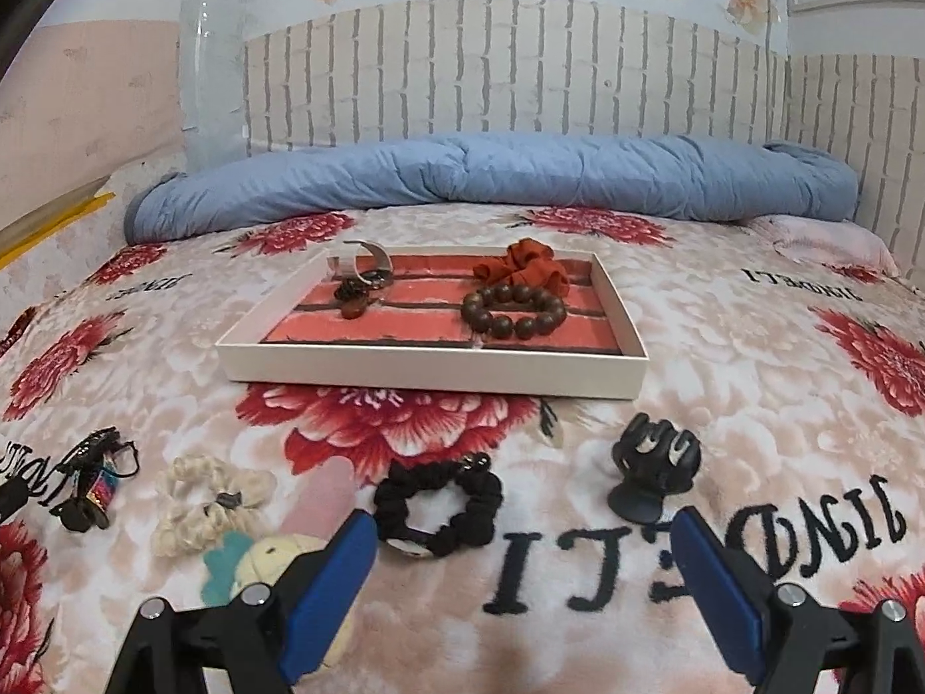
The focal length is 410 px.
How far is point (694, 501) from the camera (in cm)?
21.3
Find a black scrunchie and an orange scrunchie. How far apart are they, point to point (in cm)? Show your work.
Black scrunchie: pixel (470, 528), depth ≈ 18.3 cm
Orange scrunchie: pixel (529, 260), depth ≈ 42.1 cm
Difference across the image ≈ 20.8 cm
Depth difference = 42.1 - 18.3 = 23.8 cm
Straight-line distance = sqrt(difference across the image^2 + depth difference^2) = sqrt(20.8^2 + 23.8^2) = 31.6 cm
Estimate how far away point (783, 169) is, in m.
0.706
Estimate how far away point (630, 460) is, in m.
0.206
